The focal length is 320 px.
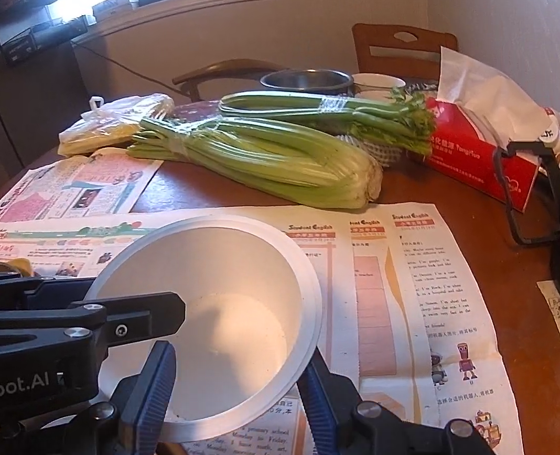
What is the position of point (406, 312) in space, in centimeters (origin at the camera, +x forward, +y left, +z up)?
(22.8, -9.9, -6.2)

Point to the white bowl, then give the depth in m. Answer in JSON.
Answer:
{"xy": [219, 277], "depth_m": 0.165}

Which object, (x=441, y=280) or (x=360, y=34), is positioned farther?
(x=360, y=34)

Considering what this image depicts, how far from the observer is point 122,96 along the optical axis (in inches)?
49.10

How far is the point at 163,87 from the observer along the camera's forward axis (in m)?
1.252

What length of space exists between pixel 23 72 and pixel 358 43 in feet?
3.804

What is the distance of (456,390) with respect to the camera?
6.90 inches

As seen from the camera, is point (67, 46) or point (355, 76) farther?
point (67, 46)

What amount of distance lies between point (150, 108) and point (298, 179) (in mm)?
400

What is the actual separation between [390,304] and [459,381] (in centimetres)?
8.2

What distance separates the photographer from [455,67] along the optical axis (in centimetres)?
31.8

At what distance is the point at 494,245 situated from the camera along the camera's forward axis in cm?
28.0

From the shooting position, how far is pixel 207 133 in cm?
38.7

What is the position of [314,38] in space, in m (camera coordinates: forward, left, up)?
(1.156, -0.163, 0.778)

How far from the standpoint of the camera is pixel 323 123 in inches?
15.19

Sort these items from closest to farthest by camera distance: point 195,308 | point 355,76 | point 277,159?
1. point 195,308
2. point 277,159
3. point 355,76

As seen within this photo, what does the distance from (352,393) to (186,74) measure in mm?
1379

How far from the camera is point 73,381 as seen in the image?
56 millimetres
